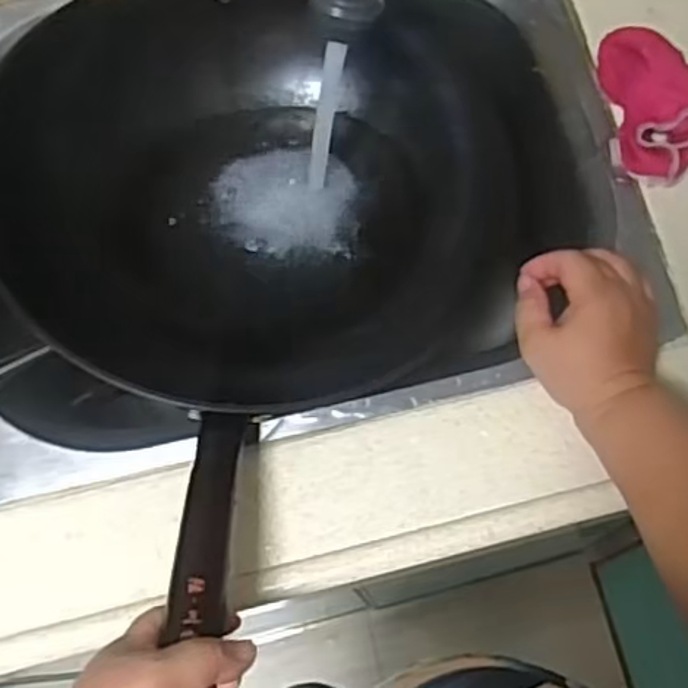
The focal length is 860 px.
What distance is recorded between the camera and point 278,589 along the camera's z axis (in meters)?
0.529

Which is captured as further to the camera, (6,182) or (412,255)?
(412,255)

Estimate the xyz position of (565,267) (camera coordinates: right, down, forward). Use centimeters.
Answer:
(14.0, -4.9, 52.7)

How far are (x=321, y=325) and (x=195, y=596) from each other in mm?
230

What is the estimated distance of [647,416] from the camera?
1.486 feet

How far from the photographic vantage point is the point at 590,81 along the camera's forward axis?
0.637 metres

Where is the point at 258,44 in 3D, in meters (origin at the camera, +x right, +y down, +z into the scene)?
(-0.068, -0.248, 0.713)

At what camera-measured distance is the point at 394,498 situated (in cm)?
54.8

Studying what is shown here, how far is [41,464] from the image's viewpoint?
57.8 cm

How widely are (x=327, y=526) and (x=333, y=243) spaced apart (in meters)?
0.243

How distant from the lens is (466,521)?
537 millimetres

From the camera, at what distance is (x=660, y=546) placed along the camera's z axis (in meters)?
0.444

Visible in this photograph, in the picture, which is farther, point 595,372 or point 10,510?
point 10,510

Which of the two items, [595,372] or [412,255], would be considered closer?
[595,372]

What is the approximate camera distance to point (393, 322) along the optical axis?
639 mm

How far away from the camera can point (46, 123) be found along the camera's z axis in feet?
1.897

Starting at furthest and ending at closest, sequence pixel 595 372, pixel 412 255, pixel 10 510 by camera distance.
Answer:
pixel 412 255 > pixel 10 510 > pixel 595 372

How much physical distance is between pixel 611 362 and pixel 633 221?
0.149m

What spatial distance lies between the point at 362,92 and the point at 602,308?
0.318 m

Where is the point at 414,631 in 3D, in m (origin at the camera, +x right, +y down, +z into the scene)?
(0.113, 0.433, 1.319)

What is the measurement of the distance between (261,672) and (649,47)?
0.995m

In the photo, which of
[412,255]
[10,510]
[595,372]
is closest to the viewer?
[595,372]

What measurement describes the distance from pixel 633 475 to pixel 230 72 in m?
0.465
